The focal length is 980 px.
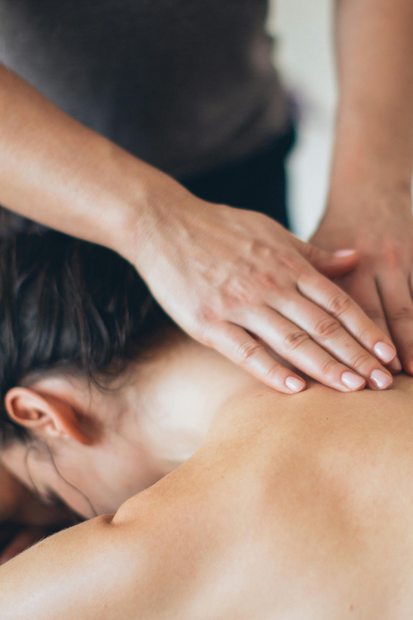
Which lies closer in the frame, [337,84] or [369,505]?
[369,505]

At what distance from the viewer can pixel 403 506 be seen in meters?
0.87

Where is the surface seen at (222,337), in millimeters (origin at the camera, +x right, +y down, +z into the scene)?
(17, 28, 1003)

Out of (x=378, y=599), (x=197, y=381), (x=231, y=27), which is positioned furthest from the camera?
(x=231, y=27)

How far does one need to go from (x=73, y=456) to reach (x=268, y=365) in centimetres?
36

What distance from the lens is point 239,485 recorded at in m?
0.90

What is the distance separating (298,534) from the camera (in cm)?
88

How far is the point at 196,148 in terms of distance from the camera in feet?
4.71

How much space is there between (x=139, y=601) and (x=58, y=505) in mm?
491

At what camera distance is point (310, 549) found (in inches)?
34.3

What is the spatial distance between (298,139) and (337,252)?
2.50 feet

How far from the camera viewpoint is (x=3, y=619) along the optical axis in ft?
3.08

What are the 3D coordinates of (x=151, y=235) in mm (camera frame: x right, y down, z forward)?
(-56, -77, 1012)

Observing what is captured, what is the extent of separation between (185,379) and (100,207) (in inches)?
9.4

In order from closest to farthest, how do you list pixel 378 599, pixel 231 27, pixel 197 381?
1. pixel 378 599
2. pixel 197 381
3. pixel 231 27

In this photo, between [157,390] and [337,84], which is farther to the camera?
[337,84]

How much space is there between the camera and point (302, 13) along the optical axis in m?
3.78

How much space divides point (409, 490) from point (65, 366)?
0.48 m

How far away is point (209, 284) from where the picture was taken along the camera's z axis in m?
1.01

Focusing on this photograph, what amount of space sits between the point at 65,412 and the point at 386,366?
1.28 ft

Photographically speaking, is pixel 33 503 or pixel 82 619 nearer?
pixel 82 619

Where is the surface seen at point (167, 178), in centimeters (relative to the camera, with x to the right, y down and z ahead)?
(-4, -14, 105)

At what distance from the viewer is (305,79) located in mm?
3926
